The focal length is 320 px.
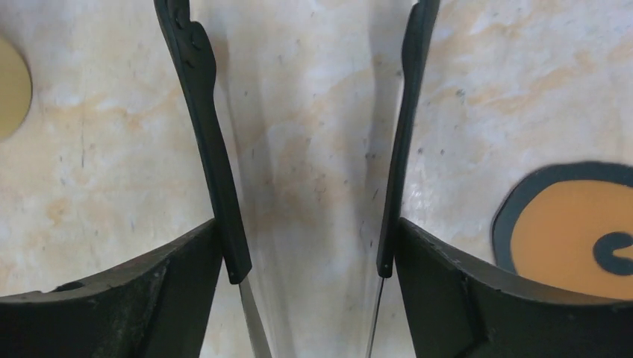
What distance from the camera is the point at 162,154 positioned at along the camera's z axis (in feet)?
0.52

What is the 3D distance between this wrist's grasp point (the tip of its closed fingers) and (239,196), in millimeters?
37

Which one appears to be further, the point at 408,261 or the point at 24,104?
the point at 24,104

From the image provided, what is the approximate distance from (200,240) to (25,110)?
12.4 cm

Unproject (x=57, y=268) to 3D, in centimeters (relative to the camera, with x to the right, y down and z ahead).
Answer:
(-13.2, 4.5, 16.3)

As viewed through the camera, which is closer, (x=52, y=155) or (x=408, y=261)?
(x=408, y=261)

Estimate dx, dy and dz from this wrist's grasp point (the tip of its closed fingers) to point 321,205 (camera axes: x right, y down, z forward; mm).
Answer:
(6, -9, 6)

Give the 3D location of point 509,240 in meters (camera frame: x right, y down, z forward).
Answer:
(0.090, 0.028, 0.149)

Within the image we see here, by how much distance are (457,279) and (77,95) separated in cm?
18.8

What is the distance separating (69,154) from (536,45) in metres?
0.23

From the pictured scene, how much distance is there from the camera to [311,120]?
15.4 centimetres

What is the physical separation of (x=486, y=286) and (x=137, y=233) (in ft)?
0.51

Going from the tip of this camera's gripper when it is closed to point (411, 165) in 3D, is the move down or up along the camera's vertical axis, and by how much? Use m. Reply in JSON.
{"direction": "up", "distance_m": 0.028}

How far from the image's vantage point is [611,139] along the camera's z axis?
146 millimetres

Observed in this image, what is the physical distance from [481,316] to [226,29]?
156mm

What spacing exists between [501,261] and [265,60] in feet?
0.48

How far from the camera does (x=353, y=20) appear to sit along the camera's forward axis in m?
0.15

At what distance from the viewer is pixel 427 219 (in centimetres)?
15.2

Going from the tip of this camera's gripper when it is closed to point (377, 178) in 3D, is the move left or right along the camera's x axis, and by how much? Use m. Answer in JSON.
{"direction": "right", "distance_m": 0.033}

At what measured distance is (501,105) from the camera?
0.15 meters

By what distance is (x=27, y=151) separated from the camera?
16.2cm

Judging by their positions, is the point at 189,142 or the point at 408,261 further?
the point at 189,142

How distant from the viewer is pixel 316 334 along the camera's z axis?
0.511ft

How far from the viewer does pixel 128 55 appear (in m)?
0.16

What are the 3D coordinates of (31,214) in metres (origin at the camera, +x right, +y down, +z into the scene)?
(-0.146, 0.017, 0.163)
